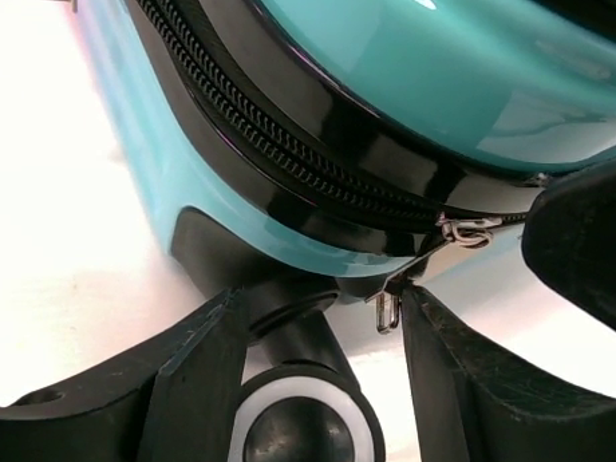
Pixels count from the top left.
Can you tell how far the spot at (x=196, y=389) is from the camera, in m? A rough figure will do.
Close to 0.10 m.
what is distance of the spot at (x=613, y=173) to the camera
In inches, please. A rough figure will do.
Its depth is about 2 in.
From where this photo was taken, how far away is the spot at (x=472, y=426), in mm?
It's about 67 mm away.
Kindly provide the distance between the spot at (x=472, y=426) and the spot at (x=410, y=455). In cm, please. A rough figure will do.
Roughly 17 cm in a straight line.
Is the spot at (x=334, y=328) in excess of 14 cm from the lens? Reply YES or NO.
YES
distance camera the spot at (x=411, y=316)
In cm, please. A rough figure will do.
13 cm.
